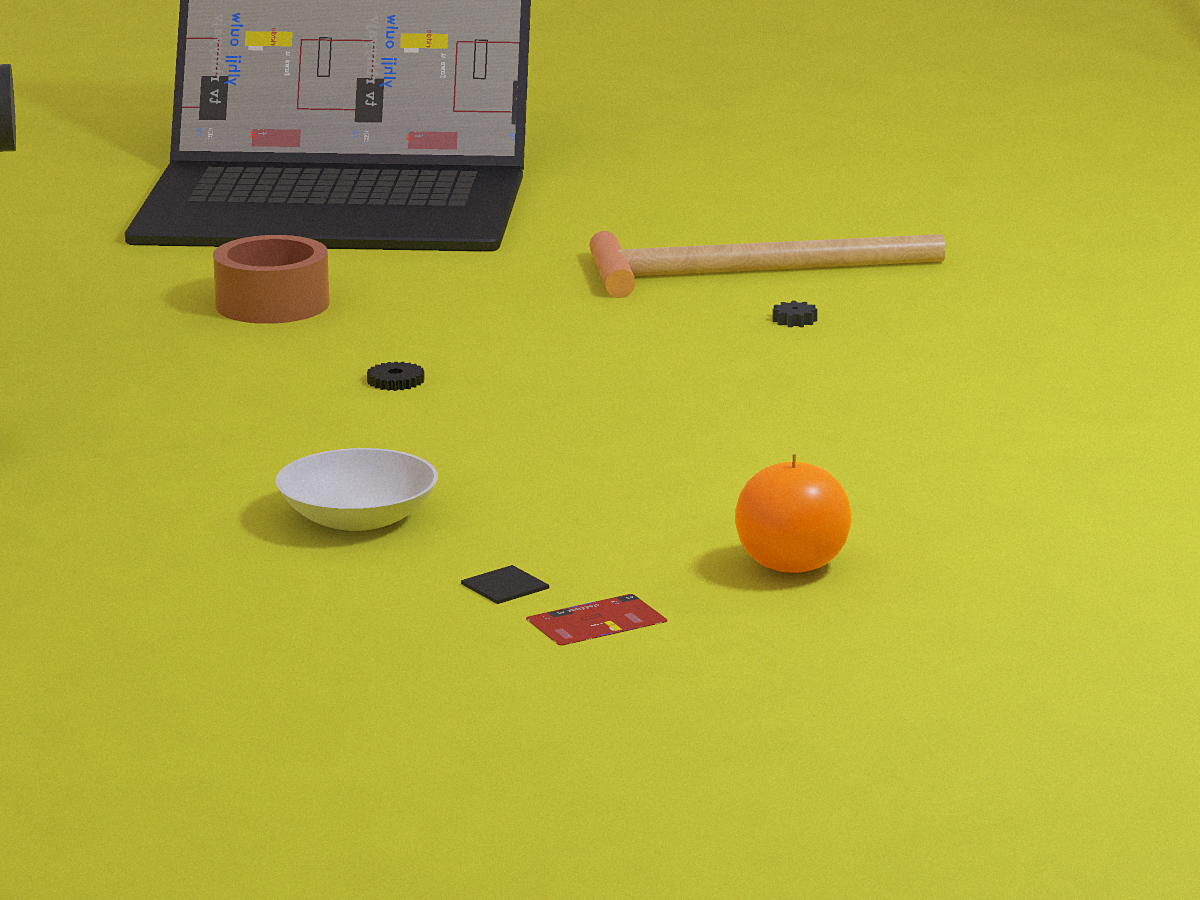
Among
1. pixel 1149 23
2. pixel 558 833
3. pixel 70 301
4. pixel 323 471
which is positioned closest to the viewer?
pixel 558 833

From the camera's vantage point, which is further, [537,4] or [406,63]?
[537,4]

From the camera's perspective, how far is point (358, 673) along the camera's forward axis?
7.972 feet

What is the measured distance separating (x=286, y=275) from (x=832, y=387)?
0.492 meters

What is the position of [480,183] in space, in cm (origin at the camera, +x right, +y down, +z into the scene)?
(-11.4, -25.5, 342.9)

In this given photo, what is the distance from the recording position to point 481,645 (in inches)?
97.28

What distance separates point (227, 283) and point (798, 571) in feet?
2.427

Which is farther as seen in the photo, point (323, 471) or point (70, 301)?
point (70, 301)

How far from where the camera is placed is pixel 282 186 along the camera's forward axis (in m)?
3.421

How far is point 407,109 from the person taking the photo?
3500 mm

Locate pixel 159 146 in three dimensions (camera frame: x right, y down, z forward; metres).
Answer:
(-0.442, -0.304, 3.593)

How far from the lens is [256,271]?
3077 mm

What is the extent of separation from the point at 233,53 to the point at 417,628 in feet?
3.844

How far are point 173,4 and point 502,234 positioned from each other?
96.7 centimetres

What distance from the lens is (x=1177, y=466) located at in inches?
109.10

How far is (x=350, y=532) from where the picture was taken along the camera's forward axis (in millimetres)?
2660

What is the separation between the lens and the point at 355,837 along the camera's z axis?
2208 mm
